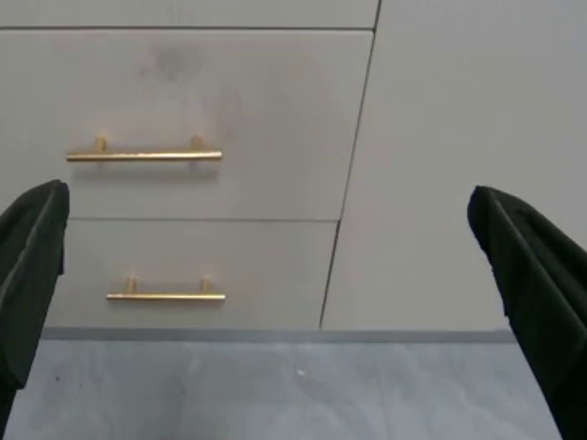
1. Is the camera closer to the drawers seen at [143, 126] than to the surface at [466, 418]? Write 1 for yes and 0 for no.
1
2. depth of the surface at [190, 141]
52.5 centimeters
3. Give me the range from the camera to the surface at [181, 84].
47.7 centimeters
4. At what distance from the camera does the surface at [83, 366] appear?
77.5 centimeters
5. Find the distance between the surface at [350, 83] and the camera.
49.2 centimeters
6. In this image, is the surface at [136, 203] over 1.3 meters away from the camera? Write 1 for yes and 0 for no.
0
